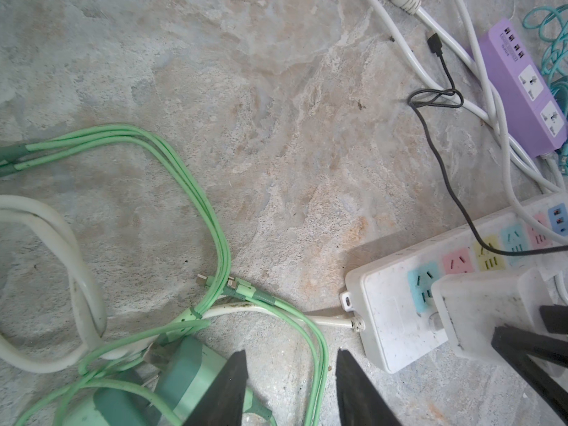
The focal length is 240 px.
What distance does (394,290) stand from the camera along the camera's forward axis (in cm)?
19.1

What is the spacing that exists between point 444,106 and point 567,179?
0.758 feet

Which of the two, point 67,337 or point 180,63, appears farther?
point 180,63

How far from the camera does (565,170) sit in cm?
30.3

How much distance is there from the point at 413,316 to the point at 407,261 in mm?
44

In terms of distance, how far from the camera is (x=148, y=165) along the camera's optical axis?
18.7 centimetres

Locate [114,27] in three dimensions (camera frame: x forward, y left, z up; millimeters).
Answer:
(198, 131, 134)

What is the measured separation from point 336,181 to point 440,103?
0.569 feet

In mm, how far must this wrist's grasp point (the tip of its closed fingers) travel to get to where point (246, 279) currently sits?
106

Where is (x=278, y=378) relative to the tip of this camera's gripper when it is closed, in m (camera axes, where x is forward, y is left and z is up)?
(0.095, 0.007, -0.069)

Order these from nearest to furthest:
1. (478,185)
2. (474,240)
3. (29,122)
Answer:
1. (29,122)
2. (474,240)
3. (478,185)

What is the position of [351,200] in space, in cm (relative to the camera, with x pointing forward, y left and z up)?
(22.9, -6.6, 1.1)

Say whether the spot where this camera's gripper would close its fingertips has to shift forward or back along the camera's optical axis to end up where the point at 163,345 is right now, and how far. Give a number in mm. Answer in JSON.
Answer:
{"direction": "forward", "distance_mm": 64}

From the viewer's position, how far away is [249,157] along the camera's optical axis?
0.686 feet

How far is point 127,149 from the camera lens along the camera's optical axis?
7.29 inches

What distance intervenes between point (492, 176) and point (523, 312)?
0.721 ft

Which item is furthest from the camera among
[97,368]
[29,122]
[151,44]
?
[151,44]

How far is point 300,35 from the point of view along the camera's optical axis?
24.3 cm

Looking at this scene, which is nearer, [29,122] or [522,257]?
[29,122]

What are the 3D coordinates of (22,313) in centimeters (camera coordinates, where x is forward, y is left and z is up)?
(15.3, 16.5, -5.9)

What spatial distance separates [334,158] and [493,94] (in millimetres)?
228

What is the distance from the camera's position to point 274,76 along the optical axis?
0.228 metres

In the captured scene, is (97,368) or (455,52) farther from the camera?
(455,52)

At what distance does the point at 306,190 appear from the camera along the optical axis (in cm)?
21.8

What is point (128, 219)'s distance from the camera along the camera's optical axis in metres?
0.177

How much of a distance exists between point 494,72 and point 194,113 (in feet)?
1.139

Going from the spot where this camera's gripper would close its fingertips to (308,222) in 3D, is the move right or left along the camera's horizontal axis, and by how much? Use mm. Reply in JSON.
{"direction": "right", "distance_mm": 19}
